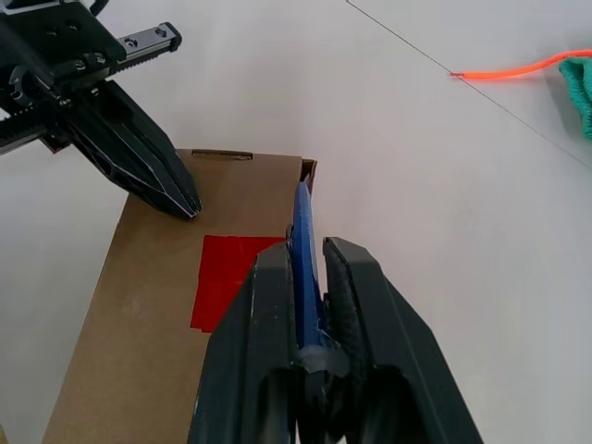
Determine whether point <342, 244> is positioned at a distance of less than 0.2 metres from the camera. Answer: Yes.
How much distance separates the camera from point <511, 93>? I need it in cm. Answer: 29.2 centimetres.
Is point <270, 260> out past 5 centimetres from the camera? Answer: Yes.
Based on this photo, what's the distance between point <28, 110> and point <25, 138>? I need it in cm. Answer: 1.1 centimetres.
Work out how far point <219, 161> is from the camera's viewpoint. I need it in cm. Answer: 18.0 centimetres.
